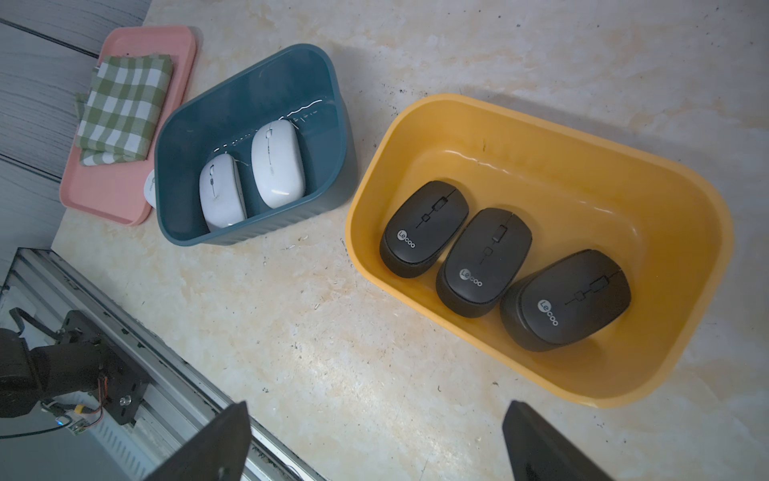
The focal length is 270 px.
Which direction and how far sideways to align the fingertips with the blue bin near x=289, y=87 (metres)? Return JSON. Positive means right.
=> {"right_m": -0.108}
How far in the gripper's pointing direction does the blue bin near x=289, y=87 lie beyond the fingertips (metres)? Return JSON.
=> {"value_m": 0.299}
By how much, and which way, is the yellow bin near x=596, y=194 off to the side of the gripper (metres)? Return JSON. Use signs: + is right.
=> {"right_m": 0.184}
